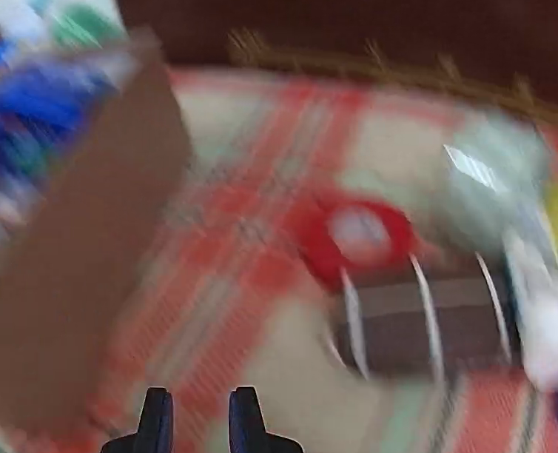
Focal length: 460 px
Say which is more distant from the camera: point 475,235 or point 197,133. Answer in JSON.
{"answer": "point 197,133"}

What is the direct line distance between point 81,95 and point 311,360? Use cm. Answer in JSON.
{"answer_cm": 19.7}

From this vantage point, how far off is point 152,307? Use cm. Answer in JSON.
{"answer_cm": 28.4}

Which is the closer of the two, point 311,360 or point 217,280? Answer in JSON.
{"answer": "point 311,360"}

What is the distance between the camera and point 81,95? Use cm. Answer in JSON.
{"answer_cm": 22.8}

